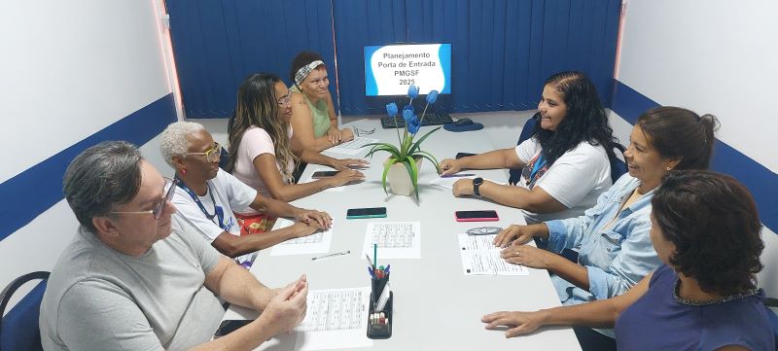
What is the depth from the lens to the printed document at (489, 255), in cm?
163.4
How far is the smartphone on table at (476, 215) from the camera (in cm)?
193.1
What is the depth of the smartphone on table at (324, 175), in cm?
254.9
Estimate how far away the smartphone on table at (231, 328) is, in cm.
133.1
